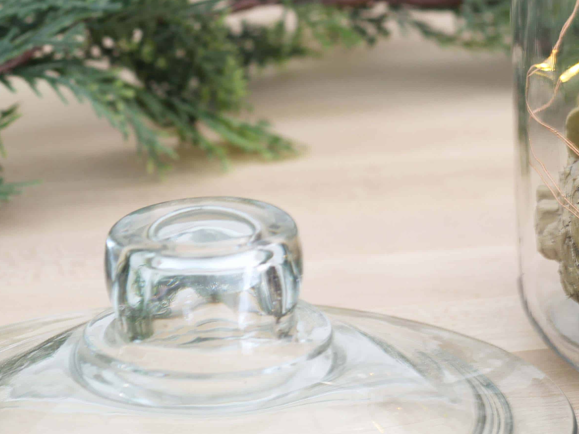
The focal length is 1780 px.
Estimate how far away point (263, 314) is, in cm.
34.3
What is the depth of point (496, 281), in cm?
43.7
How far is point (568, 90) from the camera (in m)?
0.388
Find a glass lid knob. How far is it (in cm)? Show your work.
Location: (203, 307)
Edge pixels: (83, 335), (298, 287)
Size in pixels = sqrt((298 - 83)^2 + (335 - 287)^2) = 220 px
Physical size ≈ 4.2 cm
Distance = focal length * physical size / size in pixels = 1780 * 4.2 / 220 = 34.0 cm
